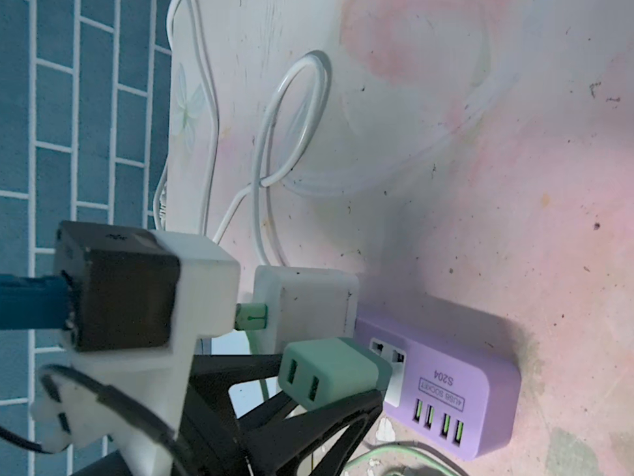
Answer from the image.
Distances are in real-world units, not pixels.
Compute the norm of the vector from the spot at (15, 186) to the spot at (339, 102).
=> 19.0in
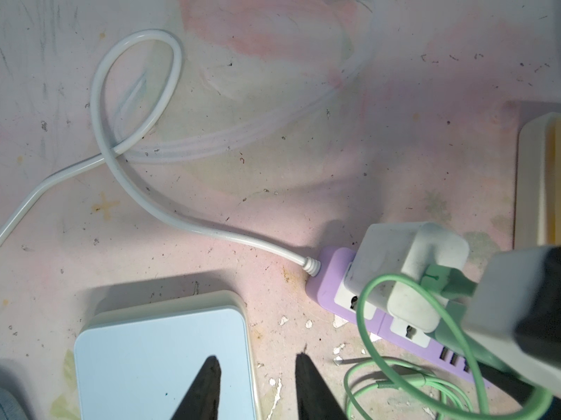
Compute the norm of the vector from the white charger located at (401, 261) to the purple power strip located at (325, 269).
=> 2.5in
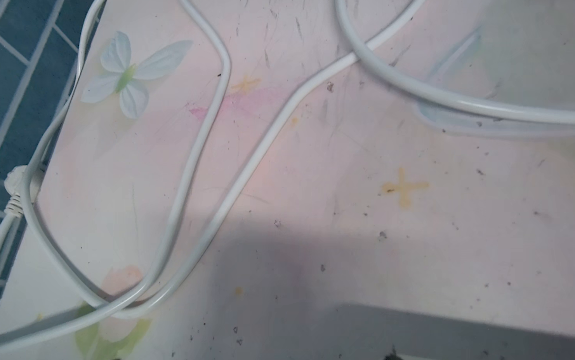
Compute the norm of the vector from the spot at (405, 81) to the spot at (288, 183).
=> 3.7in
